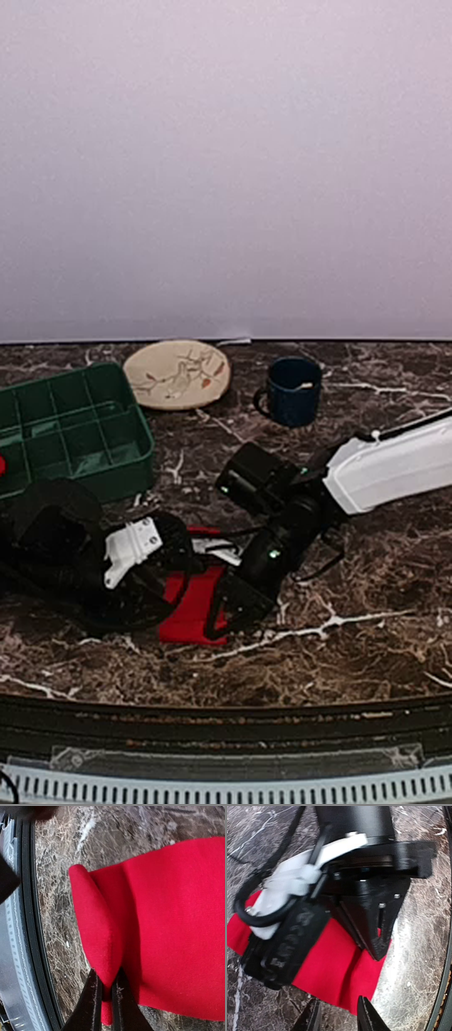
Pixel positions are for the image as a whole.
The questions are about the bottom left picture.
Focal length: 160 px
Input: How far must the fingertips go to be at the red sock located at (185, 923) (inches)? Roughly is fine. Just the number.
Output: 2
